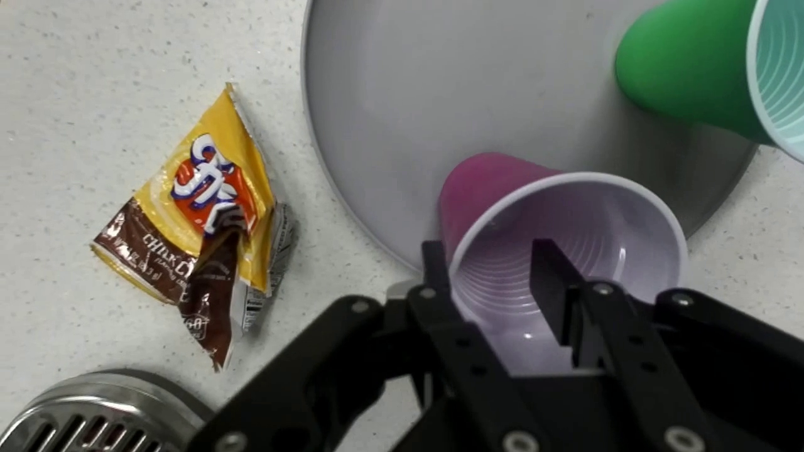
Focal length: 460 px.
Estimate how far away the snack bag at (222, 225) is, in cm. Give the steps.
Physical size: about 9.5 cm
Edge pixels: (159, 172), (282, 277)
Apparent size = sqrt((282 - 159)^2 + (277 - 172)^2) = 162 px
Depth = focal length * physical size / apparent size = 460 * 9.5 / 162 = 27.0 cm
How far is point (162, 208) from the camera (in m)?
0.27
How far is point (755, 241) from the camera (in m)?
0.30
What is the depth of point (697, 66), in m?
0.18
